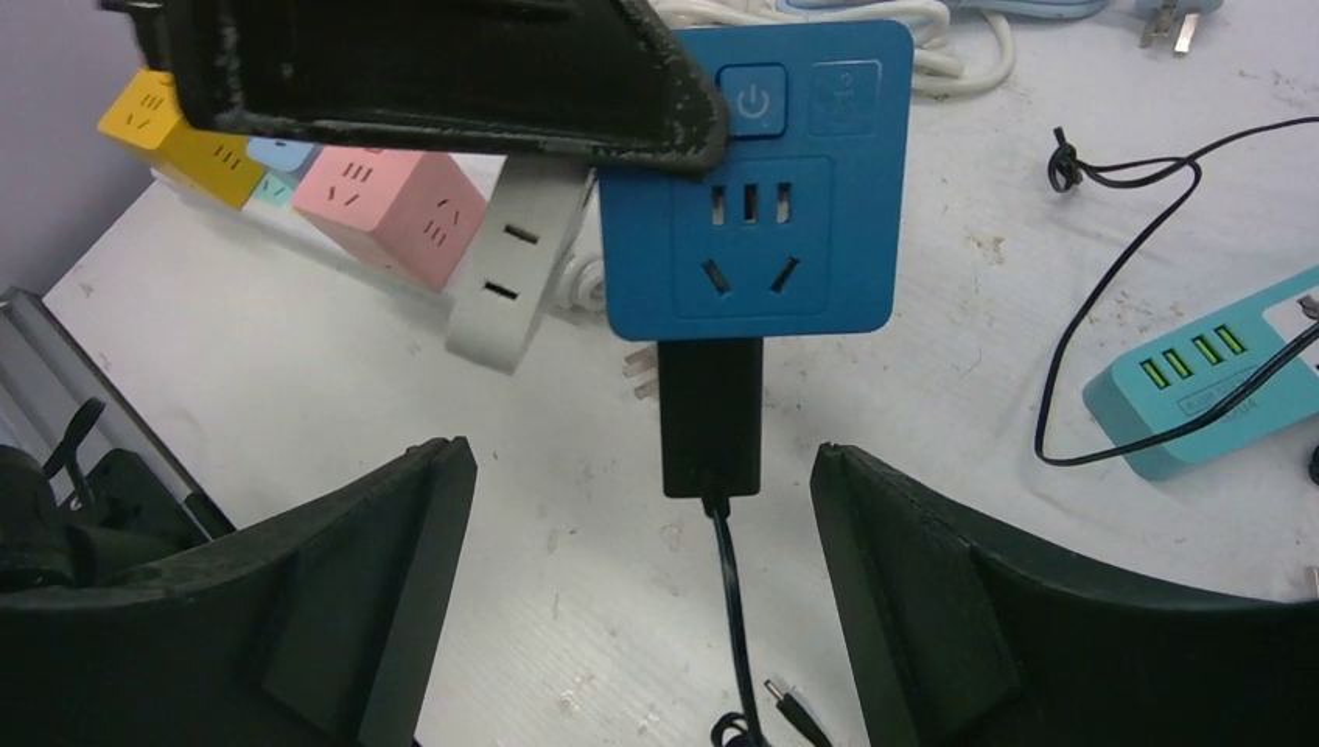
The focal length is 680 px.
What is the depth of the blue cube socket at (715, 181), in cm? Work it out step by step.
True size ≈ 5.7 cm
Opposite edges: (600, 186), (903, 175)
Size in pixels = sqrt((903 - 600)^2 + (186 - 175)^2) = 303 px
Distance = focal length * true size / size in pixels = 680 * 5.7 / 303 = 12.8 cm
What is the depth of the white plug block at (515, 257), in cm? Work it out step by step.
True size ≈ 1.8 cm
Opposite edges: (474, 240), (557, 275)
Size in pixels = sqrt((557 - 474)^2 + (275 - 240)^2) = 90 px
Distance = focal length * true size / size in pixels = 680 * 1.8 / 90 = 13.6 cm
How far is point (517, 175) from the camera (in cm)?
13.2
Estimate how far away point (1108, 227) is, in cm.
31.8
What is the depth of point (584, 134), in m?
0.118
